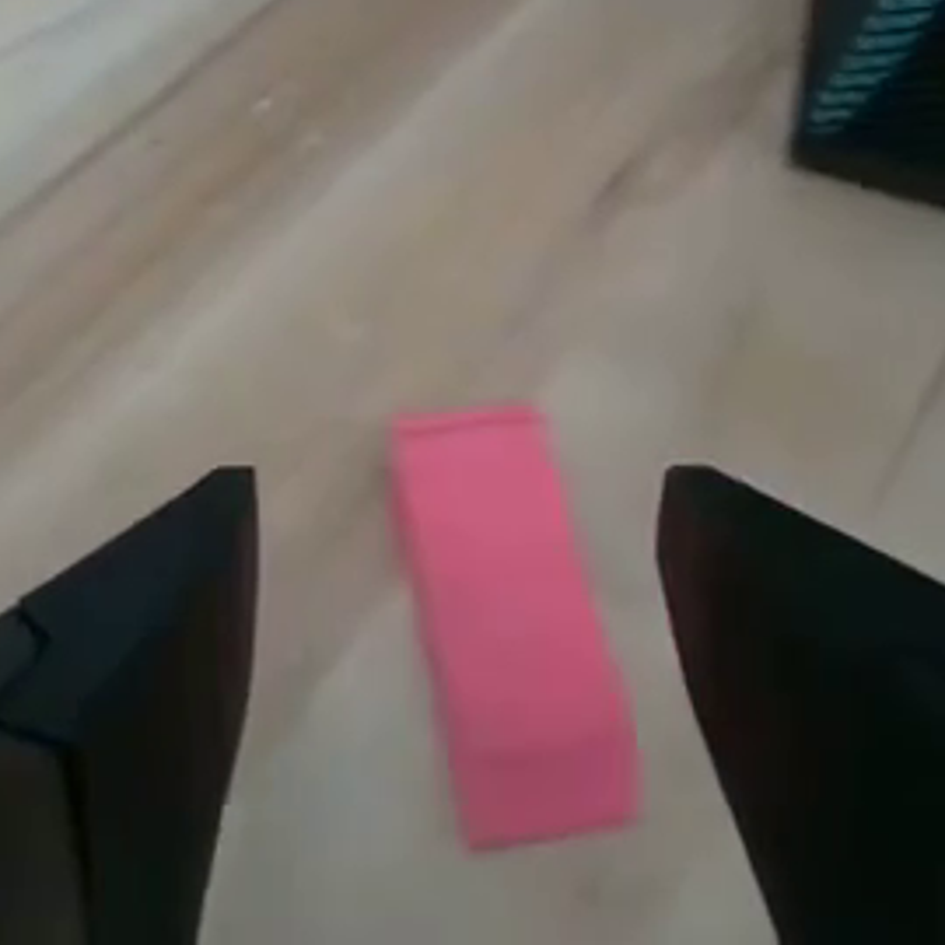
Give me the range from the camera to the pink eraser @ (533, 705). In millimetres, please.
I'd estimate 130 mm.
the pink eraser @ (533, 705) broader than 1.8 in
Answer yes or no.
no
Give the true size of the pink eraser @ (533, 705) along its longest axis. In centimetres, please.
5.3 cm, roughly.
